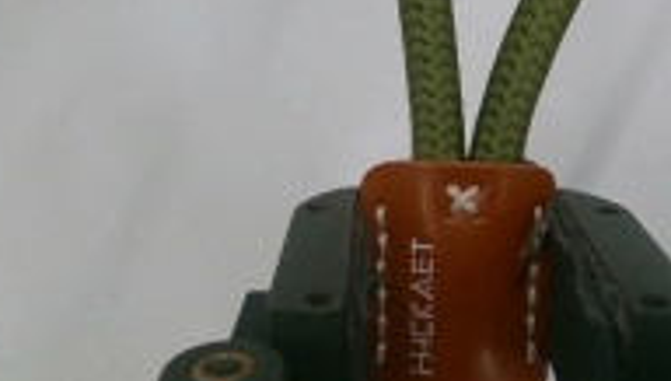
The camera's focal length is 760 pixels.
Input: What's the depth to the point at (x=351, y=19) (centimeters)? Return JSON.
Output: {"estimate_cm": 21.4}
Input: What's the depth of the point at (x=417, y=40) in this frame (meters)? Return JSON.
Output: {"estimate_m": 0.094}
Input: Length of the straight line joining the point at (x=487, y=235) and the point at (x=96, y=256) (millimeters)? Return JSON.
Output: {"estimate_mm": 144}
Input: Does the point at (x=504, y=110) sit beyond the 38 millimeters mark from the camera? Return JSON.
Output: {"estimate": true}
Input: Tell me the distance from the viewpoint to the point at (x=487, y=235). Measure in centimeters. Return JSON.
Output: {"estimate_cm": 9.0}
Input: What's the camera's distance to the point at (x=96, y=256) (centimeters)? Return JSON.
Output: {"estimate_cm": 20.8}
